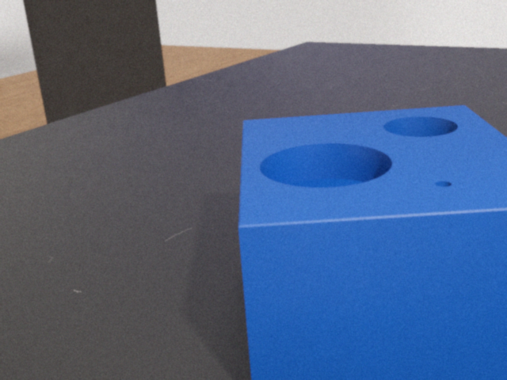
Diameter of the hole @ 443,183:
0.2 inches
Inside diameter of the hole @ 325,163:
1.9 inches
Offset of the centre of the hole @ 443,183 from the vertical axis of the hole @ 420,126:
2.7 inches
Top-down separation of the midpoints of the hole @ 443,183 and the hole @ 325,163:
1.8 inches
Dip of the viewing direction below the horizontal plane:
21 deg
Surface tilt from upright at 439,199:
90 deg
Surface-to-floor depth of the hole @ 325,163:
0.6 inches
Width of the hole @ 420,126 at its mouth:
1.2 inches
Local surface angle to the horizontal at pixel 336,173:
90 deg
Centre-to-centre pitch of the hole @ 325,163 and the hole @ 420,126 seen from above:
2.3 inches
